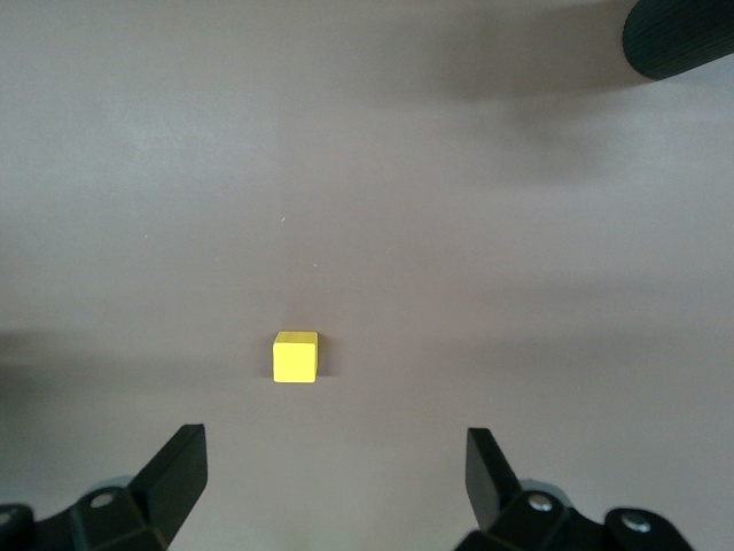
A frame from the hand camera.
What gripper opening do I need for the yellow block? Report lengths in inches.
approx. 2 inches

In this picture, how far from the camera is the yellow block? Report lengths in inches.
approx. 21 inches

